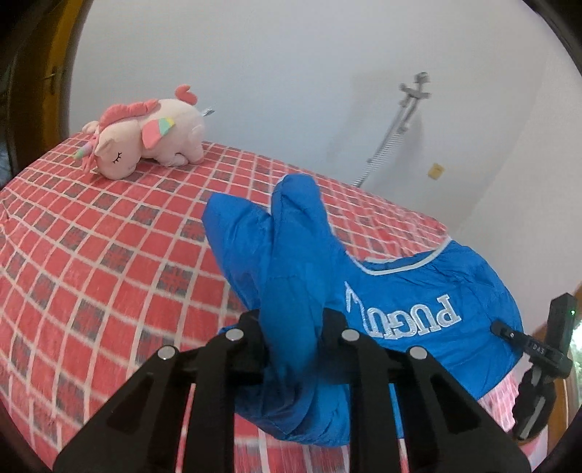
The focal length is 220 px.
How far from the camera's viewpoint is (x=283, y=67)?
2.495ft

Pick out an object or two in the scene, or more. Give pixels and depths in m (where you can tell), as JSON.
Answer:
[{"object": "blue jacket", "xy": [418, 291]}, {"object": "red checked bedspread", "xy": [108, 237], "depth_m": 0.252}]

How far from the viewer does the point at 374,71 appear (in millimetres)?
751

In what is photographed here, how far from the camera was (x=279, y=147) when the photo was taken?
101.9 centimetres

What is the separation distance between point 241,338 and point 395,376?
0.059m

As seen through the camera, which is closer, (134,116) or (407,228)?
(134,116)

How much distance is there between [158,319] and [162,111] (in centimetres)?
40.0

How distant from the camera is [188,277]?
0.885 feet

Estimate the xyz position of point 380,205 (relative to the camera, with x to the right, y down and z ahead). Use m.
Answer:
(0.299, -0.118, 0.715)

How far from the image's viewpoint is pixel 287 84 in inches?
32.08

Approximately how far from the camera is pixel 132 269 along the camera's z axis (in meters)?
0.239

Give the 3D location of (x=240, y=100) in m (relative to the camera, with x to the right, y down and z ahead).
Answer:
(-0.238, -0.635, 0.857)

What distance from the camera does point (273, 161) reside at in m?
0.653

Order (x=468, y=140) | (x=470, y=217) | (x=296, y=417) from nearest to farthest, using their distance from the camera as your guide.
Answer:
(x=296, y=417), (x=468, y=140), (x=470, y=217)

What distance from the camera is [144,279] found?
0.237 m

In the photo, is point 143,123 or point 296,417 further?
point 143,123

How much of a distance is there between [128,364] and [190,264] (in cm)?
16.3

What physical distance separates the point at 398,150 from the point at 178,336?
120.1cm
